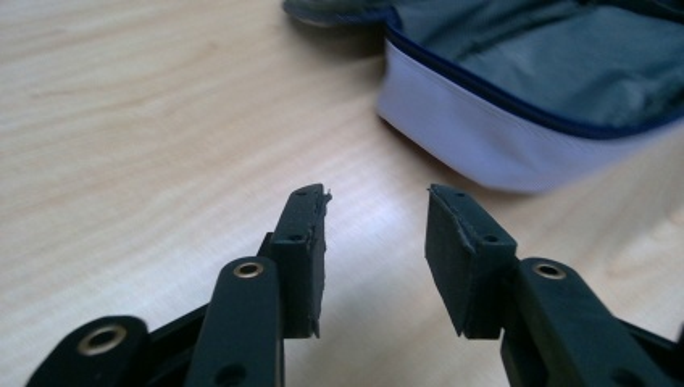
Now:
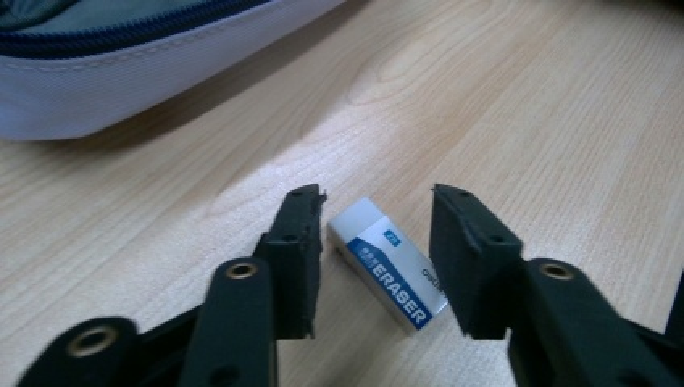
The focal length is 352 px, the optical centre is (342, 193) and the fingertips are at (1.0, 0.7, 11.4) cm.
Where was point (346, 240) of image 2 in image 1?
out of view
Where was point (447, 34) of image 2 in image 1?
out of view
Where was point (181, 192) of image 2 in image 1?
[579, 248]
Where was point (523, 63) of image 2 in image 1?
out of view
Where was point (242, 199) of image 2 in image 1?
[635, 265]
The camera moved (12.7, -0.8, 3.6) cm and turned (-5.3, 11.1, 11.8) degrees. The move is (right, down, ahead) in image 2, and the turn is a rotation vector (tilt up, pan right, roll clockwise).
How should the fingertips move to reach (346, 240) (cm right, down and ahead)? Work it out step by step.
Same point in image 1: out of view, so can't triangulate
Depth by eye ≈ 11.1 cm
Right of the camera = (x - centre x) × depth / focal length = (346 - 342) × 11.1 / 352 = 0.1 cm
Down from the camera = (y - centre y) × depth / focal length = (240 - 193) × 11.1 / 352 = 1.5 cm
Offset = (right, down, depth) - fingertips = (0.1, 1.5, 11.1) - (1.0, 0.7, 11.4) = (-0.9, 0.8, -0.3) cm
Between the fingers? yes
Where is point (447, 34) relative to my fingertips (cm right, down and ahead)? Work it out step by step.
Same point in image 1: out of view, so can't triangulate
Depth by eye ≈ 18.6 cm
Right of the camera = (x - centre x) × depth / focal length = (447 - 342) × 18.6 / 352 = 5.5 cm
Down from the camera = (y - centre y) × depth / focal length = (34 - 193) × 18.6 / 352 = -8.4 cm
Offset = (right, down, depth) - fingertips = (5.5, -8.4, 18.6) - (1.0, 0.7, 11.4) = (4.5, -9.1, 7.2) cm
Between the fingers? no
